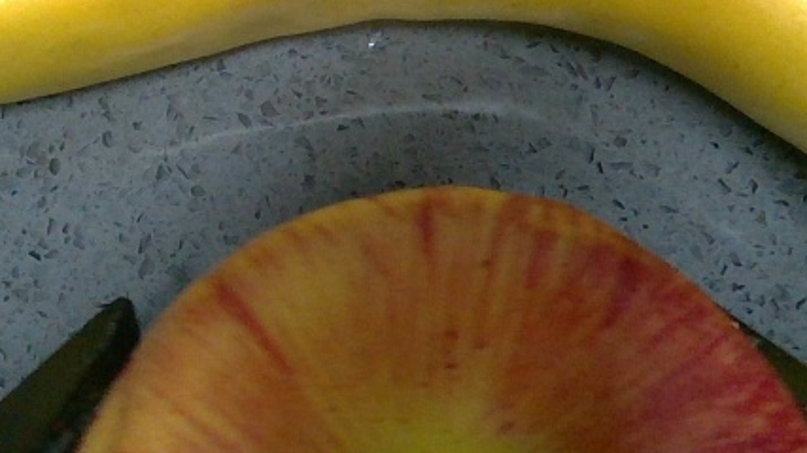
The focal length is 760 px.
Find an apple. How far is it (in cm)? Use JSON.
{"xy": [431, 391], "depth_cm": 6.1}
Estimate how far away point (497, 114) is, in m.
0.132
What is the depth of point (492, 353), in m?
0.061
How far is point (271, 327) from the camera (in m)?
0.063
